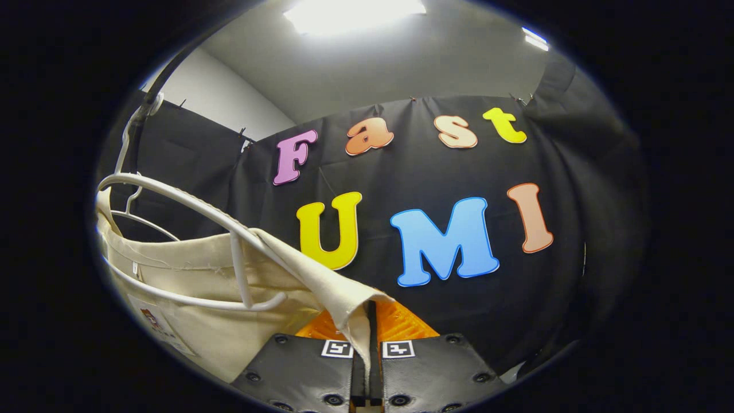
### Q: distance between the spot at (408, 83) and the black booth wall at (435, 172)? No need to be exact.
1.76 m.

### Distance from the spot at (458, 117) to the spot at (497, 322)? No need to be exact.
0.97 m.

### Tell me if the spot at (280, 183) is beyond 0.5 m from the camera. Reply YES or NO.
YES.

